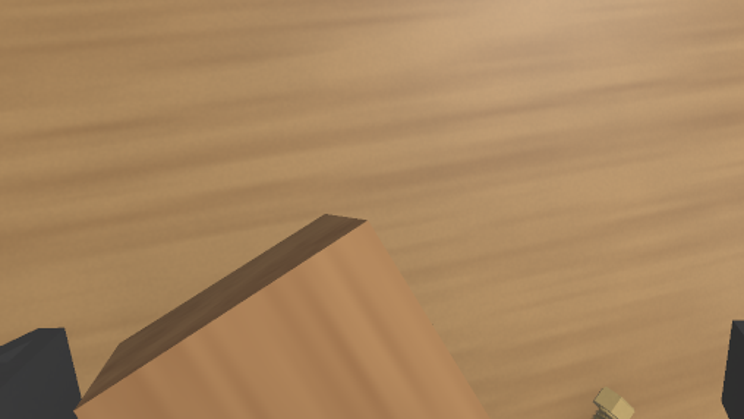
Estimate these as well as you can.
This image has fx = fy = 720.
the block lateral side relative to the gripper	left
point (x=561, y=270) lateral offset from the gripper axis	3.2 centimetres to the right
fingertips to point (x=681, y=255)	8.2 centimetres
